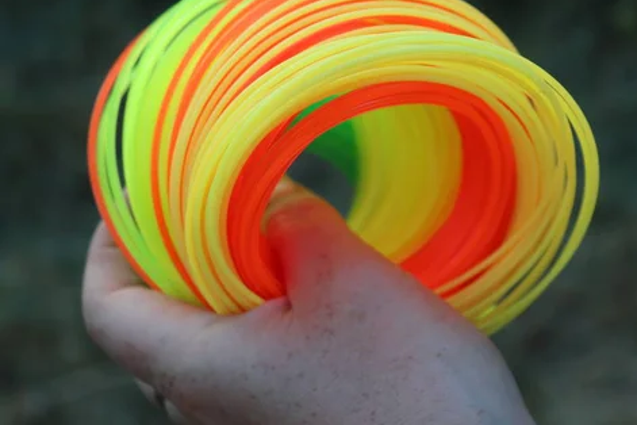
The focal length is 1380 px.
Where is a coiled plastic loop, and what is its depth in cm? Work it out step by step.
Position in the image: (360, 111)
Edges: (96, 111), (595, 168)
Span in the image = √((595 - 96)² + (168 - 111)²) = 502 px
Actual span ≈ 12.0 cm
Distance = focal length × actual span / span in the image = 1380 × 12.0 / 502 = 33.0 cm
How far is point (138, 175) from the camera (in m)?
0.337
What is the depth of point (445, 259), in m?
0.357
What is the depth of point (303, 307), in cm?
30.6
